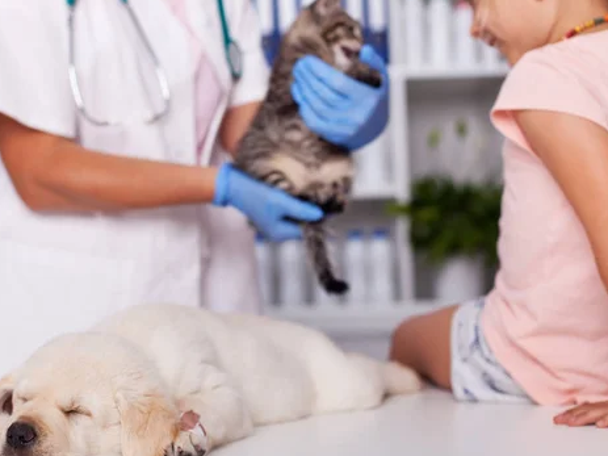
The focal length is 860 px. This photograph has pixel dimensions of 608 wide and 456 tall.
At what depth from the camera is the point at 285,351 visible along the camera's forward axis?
1014 millimetres

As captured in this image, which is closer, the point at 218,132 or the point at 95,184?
the point at 95,184

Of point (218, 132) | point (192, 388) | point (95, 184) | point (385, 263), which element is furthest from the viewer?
point (385, 263)

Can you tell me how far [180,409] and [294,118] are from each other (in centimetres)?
54

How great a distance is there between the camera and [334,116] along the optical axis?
47.0 inches

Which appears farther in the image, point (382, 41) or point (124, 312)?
point (382, 41)

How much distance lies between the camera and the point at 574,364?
1082 mm

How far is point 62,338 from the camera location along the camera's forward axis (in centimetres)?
81

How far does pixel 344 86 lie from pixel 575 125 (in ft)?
1.13

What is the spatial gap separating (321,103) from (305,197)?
132 mm

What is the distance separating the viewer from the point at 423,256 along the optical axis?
257 cm

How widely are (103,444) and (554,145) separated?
0.59m

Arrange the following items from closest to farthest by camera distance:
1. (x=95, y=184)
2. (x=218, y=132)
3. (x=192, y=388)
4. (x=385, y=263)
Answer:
(x=192, y=388) < (x=95, y=184) < (x=218, y=132) < (x=385, y=263)

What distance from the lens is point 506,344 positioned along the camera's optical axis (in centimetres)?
115

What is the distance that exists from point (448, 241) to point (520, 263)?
51.9 inches

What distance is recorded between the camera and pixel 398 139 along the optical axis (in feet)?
8.11

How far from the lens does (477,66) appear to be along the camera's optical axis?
249cm

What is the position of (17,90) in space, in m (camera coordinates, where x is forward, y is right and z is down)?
(1.15, -0.39, -0.19)

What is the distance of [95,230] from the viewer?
123 cm

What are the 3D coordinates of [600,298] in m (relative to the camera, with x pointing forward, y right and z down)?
(1.08, 0.37, 0.09)

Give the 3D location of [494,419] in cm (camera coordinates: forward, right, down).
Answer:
(93, 20, 21)

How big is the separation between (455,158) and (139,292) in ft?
5.68
